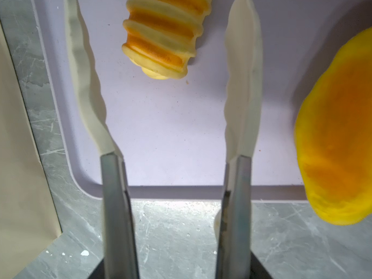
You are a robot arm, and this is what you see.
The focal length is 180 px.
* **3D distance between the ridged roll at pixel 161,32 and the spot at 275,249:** 225 mm.
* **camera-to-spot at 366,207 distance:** 119 mm.
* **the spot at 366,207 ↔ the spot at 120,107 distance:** 206 mm.
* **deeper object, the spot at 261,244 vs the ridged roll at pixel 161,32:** The spot at 261,244.
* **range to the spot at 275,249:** 198 mm.
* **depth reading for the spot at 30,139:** 209 mm.
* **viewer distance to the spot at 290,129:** 169 mm.
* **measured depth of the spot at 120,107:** 187 mm.
